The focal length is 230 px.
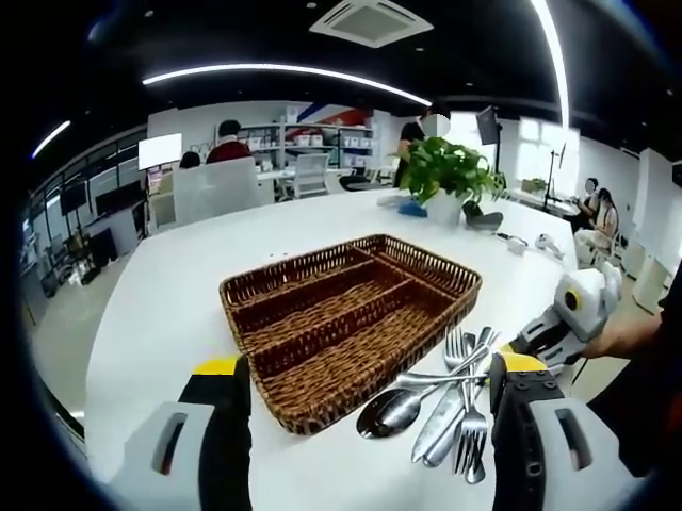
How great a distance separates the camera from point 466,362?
239 millimetres

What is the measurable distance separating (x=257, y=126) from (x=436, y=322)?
5.137 meters

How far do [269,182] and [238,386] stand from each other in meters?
2.831

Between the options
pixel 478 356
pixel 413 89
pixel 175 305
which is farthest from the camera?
pixel 413 89

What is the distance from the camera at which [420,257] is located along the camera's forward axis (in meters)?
0.431

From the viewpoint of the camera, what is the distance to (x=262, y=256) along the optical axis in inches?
19.42

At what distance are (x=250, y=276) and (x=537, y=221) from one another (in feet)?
4.570

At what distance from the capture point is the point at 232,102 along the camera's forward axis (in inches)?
127.88

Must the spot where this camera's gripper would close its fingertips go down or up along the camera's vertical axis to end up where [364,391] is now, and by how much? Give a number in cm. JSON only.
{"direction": "down", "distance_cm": 7.4}

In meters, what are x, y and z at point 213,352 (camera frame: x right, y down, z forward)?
(-0.198, 0.121, 0.234)

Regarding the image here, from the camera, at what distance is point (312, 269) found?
0.410m

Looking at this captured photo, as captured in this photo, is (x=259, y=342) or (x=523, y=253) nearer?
(x=259, y=342)

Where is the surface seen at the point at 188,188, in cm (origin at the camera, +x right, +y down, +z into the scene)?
(-81.8, -34.4, 77.9)

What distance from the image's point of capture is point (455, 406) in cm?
18.8

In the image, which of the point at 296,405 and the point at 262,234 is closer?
the point at 296,405

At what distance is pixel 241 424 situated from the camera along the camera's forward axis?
0.062m

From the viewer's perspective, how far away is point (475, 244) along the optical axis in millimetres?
609

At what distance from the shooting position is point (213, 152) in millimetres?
1589

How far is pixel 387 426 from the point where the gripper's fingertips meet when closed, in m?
0.117

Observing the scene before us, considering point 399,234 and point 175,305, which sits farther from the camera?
point 399,234

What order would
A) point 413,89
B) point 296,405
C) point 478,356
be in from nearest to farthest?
point 296,405 → point 478,356 → point 413,89

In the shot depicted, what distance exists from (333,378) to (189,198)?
1055 mm

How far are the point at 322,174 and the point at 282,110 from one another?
2888mm

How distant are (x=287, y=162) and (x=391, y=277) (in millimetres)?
4881

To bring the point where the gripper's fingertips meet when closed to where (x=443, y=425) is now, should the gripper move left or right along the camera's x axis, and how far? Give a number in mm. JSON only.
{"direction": "right", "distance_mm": 83}

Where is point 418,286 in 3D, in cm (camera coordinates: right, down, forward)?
(8.3, 3.7, 32.8)

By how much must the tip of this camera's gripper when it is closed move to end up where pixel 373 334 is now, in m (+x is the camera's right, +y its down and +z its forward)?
(0.017, 0.045, 0.161)
